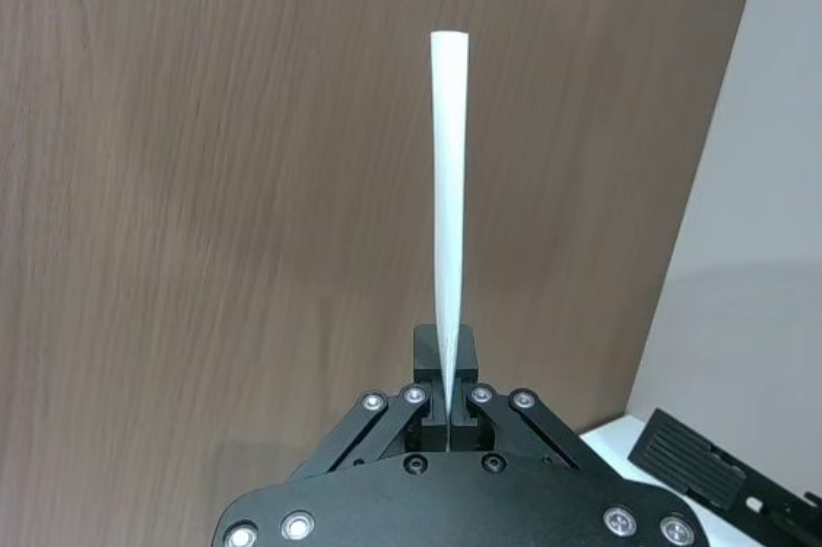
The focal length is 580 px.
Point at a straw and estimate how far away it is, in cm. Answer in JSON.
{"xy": [450, 199], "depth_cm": 15.4}
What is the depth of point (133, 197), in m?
0.257
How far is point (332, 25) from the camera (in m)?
0.299
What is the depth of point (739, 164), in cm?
62.4
